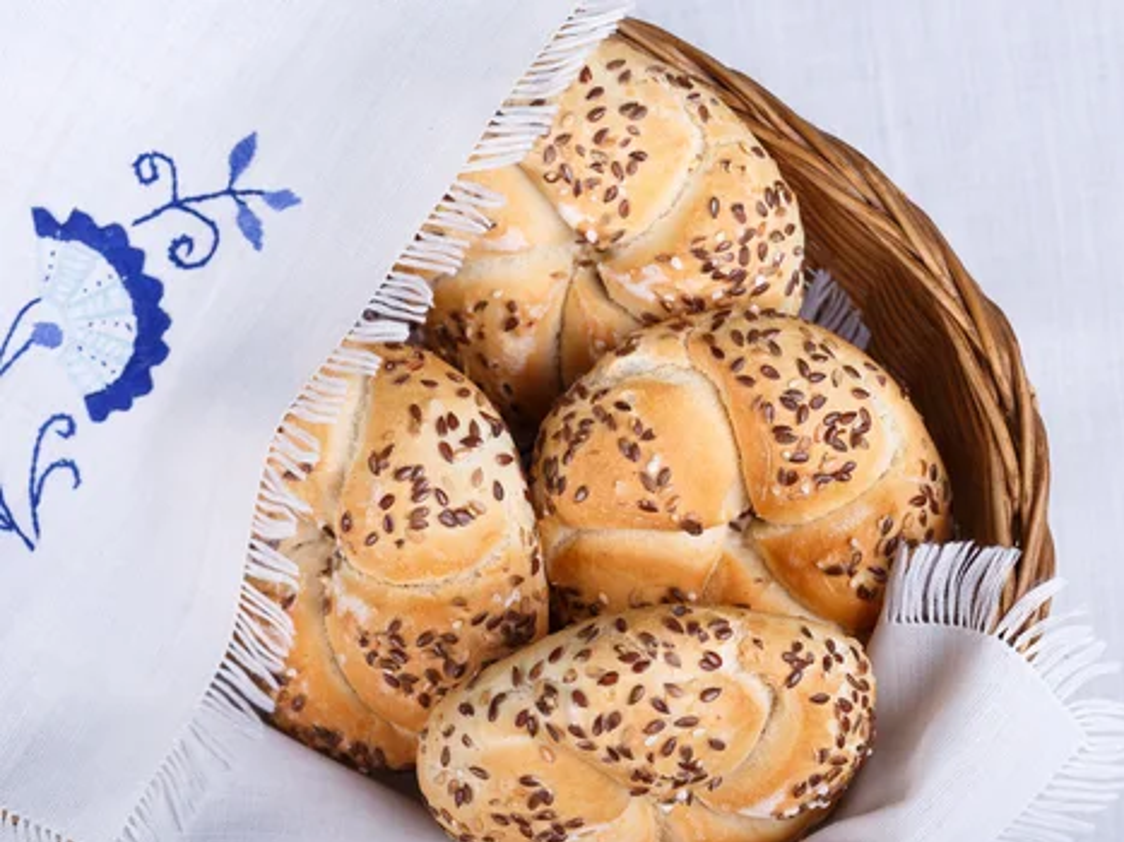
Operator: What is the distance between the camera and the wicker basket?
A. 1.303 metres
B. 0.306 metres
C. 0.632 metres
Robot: C
